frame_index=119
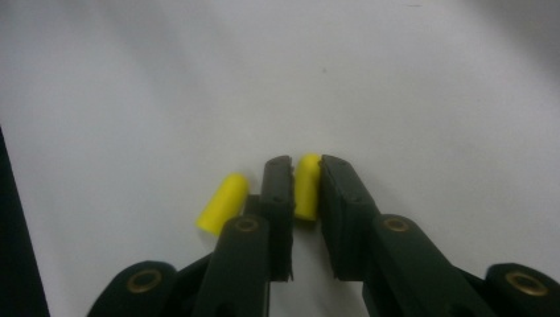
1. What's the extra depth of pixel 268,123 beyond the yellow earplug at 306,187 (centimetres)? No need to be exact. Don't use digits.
Three centimetres
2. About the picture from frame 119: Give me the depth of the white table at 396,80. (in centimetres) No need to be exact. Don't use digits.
Thirteen centimetres
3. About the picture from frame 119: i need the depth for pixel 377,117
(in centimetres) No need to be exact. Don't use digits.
Twelve centimetres
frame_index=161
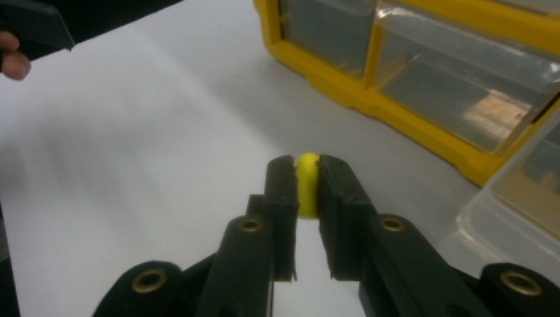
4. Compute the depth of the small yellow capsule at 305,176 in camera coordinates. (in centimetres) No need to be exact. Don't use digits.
Nine centimetres
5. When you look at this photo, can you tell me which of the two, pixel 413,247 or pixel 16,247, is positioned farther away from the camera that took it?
Pixel 16,247
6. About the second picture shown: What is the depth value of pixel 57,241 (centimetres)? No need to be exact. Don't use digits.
Twenty-three centimetres
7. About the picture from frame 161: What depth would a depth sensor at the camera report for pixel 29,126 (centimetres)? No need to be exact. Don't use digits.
Thirty-one centimetres
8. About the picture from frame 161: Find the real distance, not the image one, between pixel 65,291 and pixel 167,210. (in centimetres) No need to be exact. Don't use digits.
Nine centimetres
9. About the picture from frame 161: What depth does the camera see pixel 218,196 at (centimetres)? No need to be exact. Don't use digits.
Twenty-four centimetres
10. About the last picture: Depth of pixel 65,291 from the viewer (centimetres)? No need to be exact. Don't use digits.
Twenty centimetres
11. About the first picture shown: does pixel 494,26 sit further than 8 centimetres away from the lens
Yes
